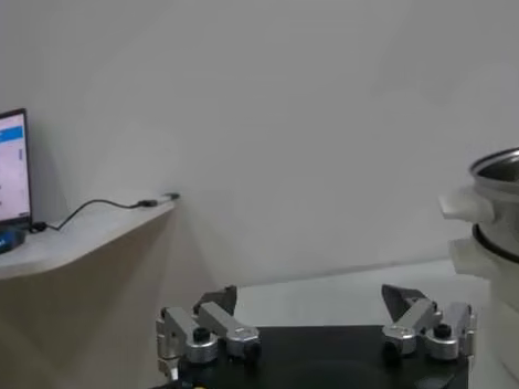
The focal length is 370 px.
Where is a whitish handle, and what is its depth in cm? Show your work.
Pixel: (466, 207)
Edges: (440, 204), (491, 204)
Size in pixels = 491 - 440 = 51 px
Physical size: about 4.9 cm
Distance from the camera = focal length * physical size / size in pixels = 370 * 4.9 / 51 = 35.5 cm
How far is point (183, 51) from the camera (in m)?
0.71
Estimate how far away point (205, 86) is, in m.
0.72
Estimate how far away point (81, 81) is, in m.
0.76
